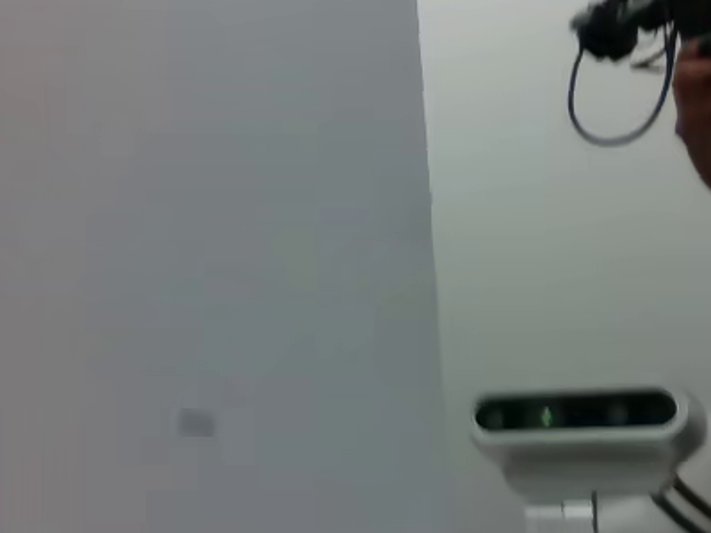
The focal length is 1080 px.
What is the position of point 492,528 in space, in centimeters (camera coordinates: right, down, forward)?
(21.5, 41.2, 171.1)

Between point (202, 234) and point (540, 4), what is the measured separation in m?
1.19

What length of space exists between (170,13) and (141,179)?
5.69 inches

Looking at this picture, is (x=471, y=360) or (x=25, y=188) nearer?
(x=25, y=188)

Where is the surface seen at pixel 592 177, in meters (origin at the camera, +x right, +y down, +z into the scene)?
(0.429, -0.161, 2.004)

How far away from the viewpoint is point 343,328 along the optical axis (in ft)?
3.10

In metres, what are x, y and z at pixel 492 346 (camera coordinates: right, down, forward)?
(0.253, 0.149, 2.017)

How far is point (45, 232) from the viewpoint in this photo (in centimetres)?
95.0

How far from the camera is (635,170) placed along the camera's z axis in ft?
6.54

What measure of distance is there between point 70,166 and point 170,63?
0.13 meters

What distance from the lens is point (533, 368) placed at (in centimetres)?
199.6

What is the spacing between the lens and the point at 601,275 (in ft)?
6.54

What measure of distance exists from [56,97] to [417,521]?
488 mm

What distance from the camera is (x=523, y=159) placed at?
201.8cm

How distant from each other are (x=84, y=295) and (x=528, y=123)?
4.013ft

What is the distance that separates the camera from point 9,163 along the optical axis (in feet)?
3.15

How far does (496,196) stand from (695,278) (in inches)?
14.95

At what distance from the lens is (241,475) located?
94.7cm

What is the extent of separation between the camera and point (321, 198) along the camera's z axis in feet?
3.09

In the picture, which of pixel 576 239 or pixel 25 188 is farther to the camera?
pixel 576 239
